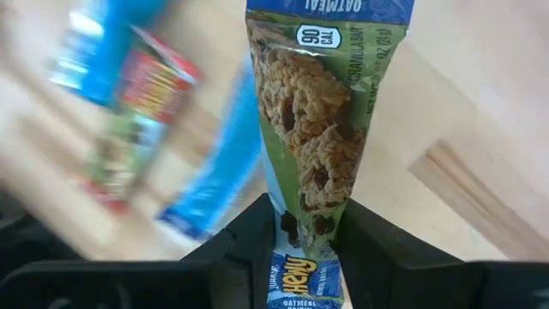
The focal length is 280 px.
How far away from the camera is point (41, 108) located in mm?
204

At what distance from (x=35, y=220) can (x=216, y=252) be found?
0.268 m

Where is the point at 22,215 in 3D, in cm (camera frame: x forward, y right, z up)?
(23.3, -21.3, -4.9)

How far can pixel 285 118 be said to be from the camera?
7.1cm

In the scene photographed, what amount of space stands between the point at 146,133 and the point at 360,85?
14.3cm

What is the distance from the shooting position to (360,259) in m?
0.075

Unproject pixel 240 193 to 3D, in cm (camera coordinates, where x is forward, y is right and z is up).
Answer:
(18.4, -2.3, -2.4)

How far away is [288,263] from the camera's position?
0.087 metres

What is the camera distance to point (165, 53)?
150 mm

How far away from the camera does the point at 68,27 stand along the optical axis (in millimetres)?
179

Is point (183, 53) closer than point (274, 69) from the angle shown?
No

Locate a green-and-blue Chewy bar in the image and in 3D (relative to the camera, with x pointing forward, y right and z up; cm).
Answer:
(313, 147), at (7.0, 1.0, 0.2)

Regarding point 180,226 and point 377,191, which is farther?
point 180,226

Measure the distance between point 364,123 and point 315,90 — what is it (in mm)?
14

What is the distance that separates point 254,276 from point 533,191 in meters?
0.157

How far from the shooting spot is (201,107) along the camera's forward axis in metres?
0.172

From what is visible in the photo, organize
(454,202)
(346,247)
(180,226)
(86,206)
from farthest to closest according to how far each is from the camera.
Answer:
(86,206)
(180,226)
(454,202)
(346,247)

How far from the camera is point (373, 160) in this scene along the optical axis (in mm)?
156
